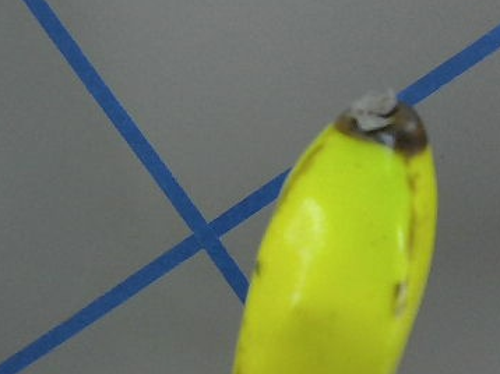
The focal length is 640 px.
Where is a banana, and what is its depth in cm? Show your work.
Position in the image: (340, 278)
Endpoints: (253, 276), (415, 315)
Span in the image = √((415 - 253)² + (315 - 276)²) = 167 px
Real span ≈ 3.3 cm
Depth = focal length · real span / span in the image = 640 · 3.3 / 167 = 12.6 cm
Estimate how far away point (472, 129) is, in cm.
34.2
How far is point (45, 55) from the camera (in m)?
0.359
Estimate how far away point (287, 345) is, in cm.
12.5
